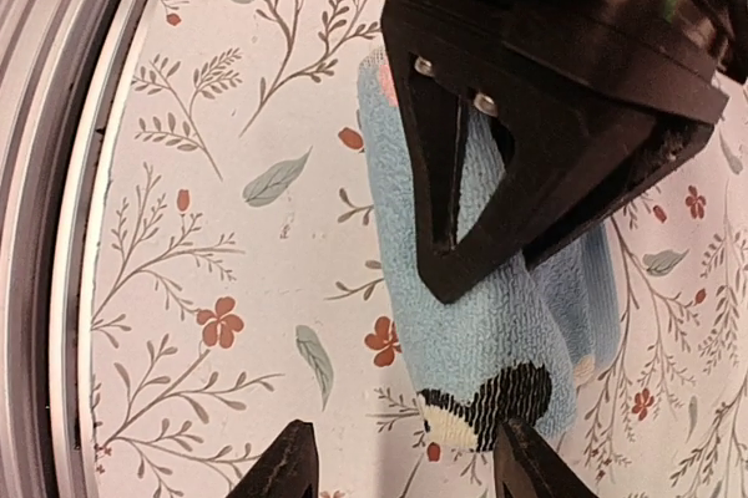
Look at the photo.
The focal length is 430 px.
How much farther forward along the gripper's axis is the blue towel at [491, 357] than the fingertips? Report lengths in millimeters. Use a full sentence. Looking down the gripper's axis, the fingertips are behind the blue towel at [491, 357] by 18 millimeters.
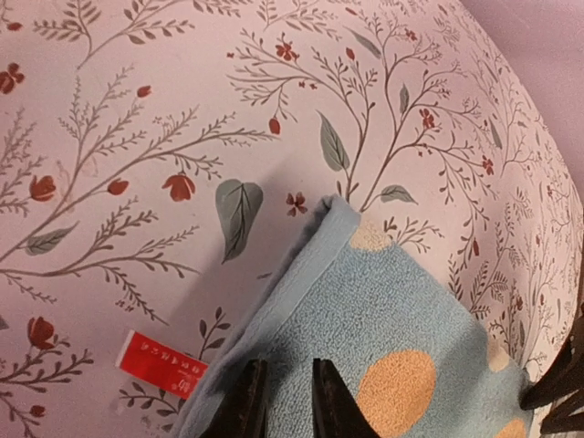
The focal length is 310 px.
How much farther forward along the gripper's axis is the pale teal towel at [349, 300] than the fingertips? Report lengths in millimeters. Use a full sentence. Looking down the gripper's axis, the fingertips are behind the pale teal towel at [349, 300] by 29 millimeters.
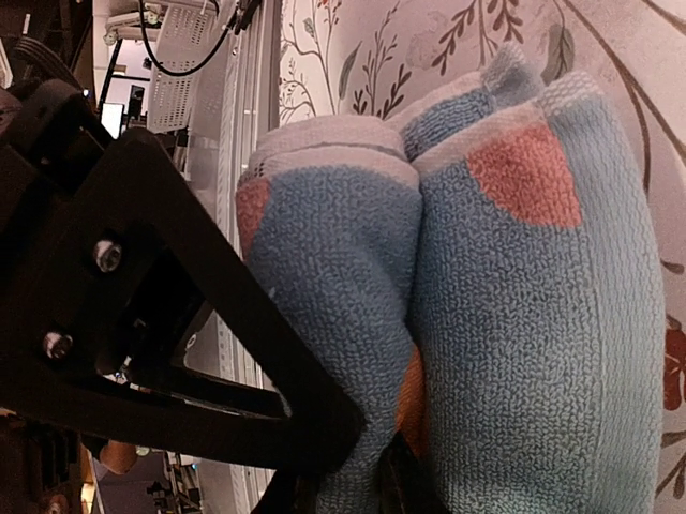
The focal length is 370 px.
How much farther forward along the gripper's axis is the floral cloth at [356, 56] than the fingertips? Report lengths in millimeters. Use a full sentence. Looking down the gripper's axis, the fingertips are behind the floral cloth at [356, 56] by 108 millimeters.
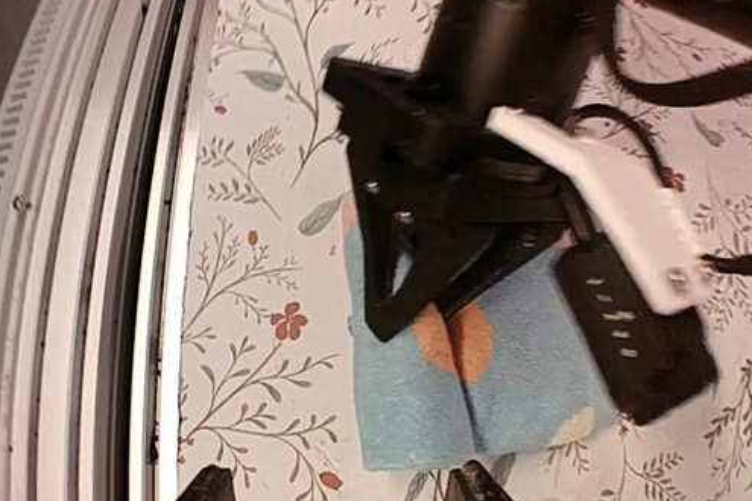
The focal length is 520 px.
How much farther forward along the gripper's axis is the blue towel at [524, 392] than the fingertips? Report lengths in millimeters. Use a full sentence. Looking down the gripper's axis, the fingertips are behind the blue towel at [524, 392] by 93 millimeters.
